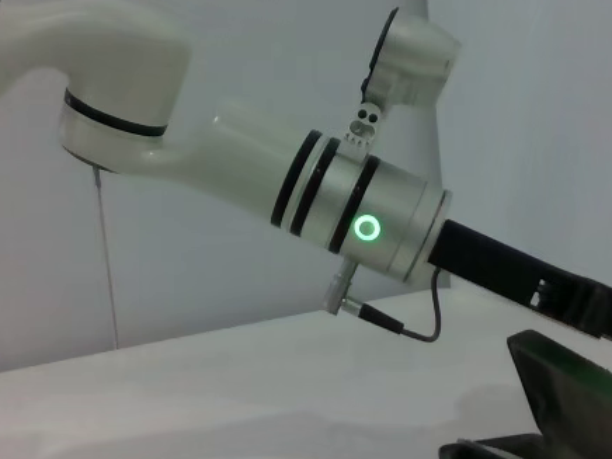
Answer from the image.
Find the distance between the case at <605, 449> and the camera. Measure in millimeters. 413 millimeters.
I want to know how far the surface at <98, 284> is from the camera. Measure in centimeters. 82.1 centimeters.
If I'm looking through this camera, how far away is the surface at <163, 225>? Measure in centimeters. 84.2 centimeters.
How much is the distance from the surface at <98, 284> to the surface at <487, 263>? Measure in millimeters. 488 millimeters.
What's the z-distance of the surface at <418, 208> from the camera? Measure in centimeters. 43.2 centimeters.
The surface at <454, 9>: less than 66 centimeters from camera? No.
